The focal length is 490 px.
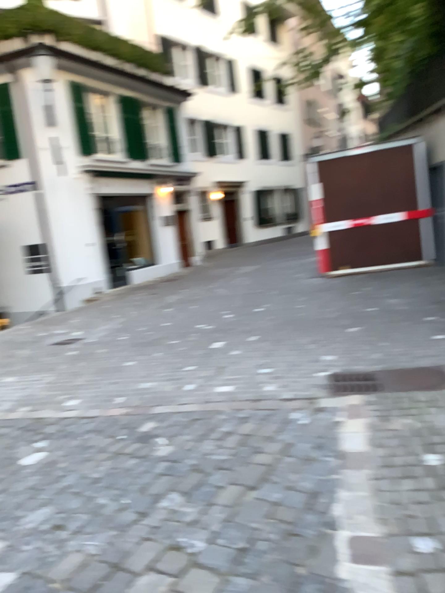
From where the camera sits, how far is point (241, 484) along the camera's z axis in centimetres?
262

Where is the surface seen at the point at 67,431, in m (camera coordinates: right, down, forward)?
(-1.16, 1.06, 3.69)

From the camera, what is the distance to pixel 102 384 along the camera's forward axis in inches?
185

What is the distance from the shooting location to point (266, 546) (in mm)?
2098

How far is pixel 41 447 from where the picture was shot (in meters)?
3.45

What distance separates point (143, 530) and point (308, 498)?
2.65ft

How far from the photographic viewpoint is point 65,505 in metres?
2.62

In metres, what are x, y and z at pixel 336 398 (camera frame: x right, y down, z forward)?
(0.86, 0.82, 3.68)

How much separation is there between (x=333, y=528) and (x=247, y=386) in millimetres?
2030

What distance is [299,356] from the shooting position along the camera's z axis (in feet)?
15.6

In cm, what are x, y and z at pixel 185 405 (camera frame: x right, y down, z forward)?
(-29, 93, 393)

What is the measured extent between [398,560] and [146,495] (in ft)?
4.25

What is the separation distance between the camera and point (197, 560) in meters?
2.06

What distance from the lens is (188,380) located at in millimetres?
4547

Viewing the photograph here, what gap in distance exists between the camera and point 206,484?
2656mm

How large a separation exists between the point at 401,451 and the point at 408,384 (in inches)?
43.9
